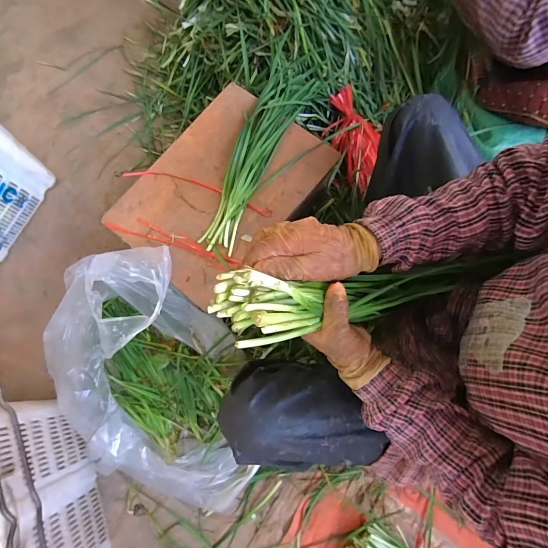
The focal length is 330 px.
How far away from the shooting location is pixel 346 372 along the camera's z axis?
1.289 feet

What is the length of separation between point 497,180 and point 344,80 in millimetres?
630

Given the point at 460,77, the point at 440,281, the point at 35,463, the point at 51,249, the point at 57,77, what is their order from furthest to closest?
the point at 57,77, the point at 51,249, the point at 460,77, the point at 35,463, the point at 440,281

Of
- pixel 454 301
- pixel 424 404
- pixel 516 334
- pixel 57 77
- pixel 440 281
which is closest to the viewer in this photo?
pixel 516 334

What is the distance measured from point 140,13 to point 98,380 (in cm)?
124.3

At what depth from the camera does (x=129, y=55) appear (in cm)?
114.7

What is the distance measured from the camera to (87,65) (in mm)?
1140

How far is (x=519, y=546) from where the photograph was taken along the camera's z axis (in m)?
0.29

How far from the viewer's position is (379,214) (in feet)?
1.27

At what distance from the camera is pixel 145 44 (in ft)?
3.80

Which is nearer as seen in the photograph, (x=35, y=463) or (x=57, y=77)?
(x=35, y=463)

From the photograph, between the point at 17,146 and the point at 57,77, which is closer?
the point at 17,146

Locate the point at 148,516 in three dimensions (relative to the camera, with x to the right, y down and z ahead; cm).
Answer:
(-30.4, 58.6, 79.4)

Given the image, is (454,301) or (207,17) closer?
(454,301)

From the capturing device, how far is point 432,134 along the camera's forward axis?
1.751 ft

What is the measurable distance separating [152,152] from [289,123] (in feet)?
1.73

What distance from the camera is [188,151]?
2.443 feet

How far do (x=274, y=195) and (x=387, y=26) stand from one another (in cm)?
60.4

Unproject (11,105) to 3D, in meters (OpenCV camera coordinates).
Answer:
(-0.877, -0.564, 1.099)

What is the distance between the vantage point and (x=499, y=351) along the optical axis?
31.9 cm

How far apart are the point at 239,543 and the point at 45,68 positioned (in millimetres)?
1592

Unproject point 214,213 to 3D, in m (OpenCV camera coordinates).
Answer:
(-0.130, -0.133, 0.718)

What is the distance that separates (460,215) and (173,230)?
1.780ft
